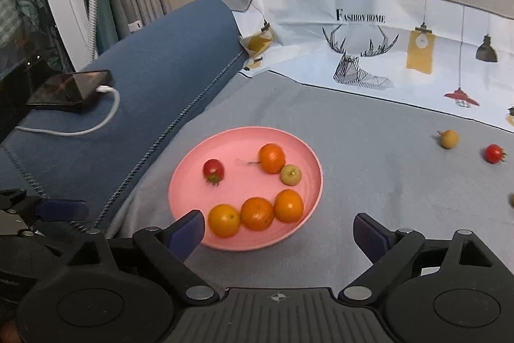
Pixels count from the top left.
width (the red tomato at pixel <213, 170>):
0.031 m
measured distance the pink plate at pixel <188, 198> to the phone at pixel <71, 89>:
0.234 m
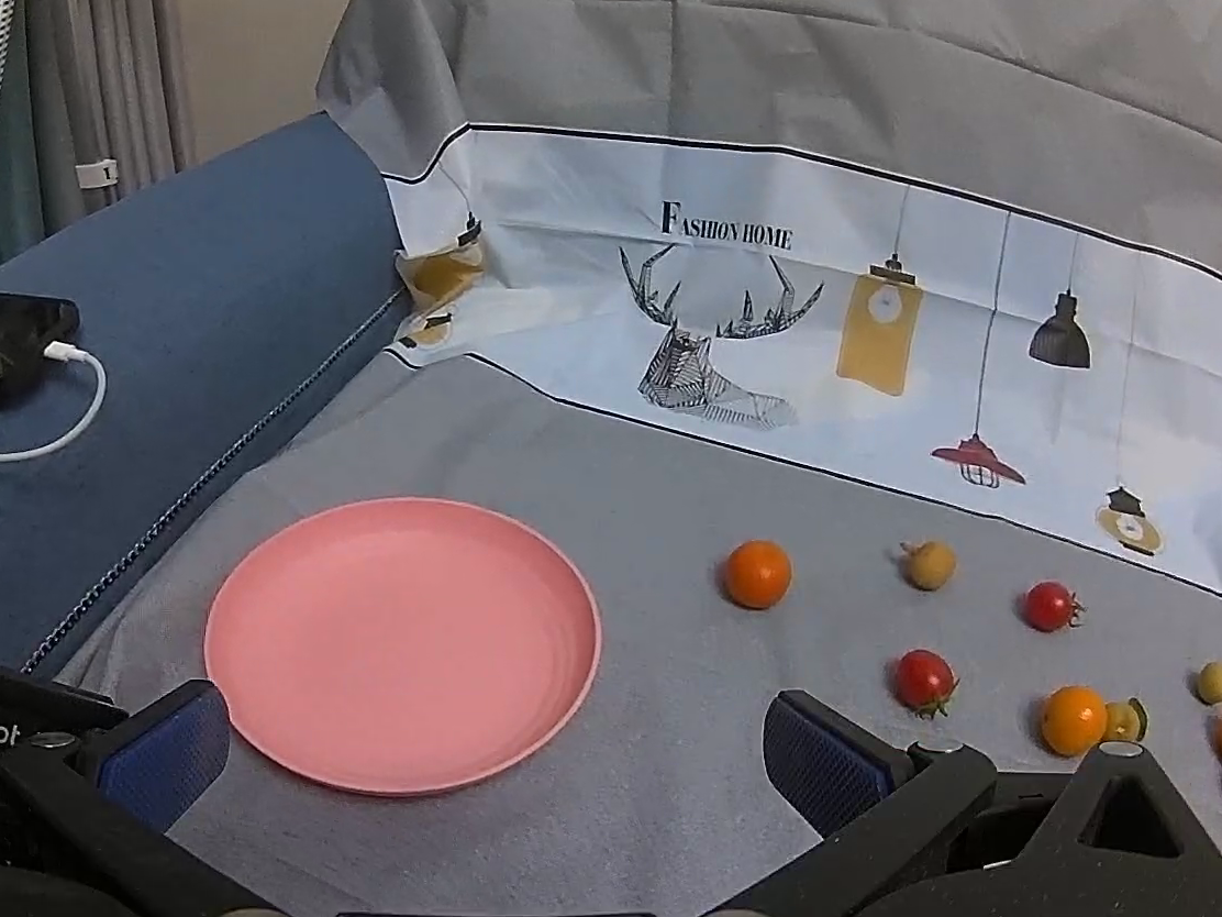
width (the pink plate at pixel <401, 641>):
0.200 m
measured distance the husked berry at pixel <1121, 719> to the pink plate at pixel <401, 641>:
0.409 m
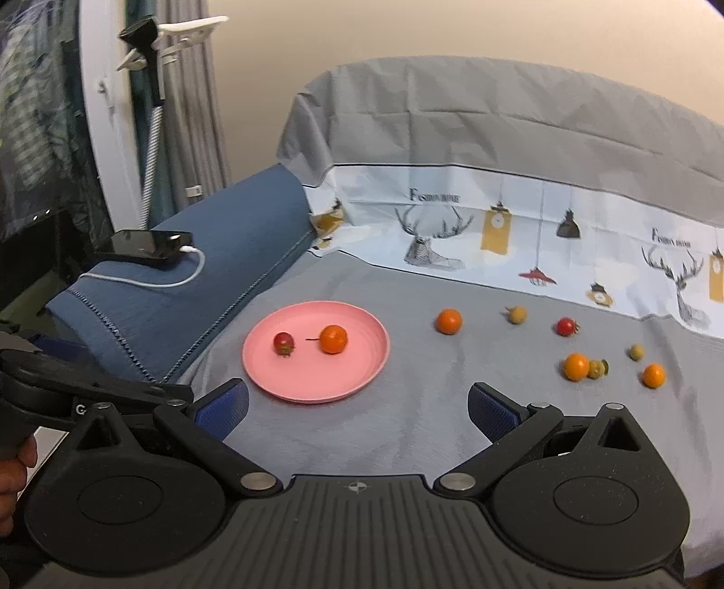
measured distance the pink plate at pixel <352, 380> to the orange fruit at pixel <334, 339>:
0.064 m
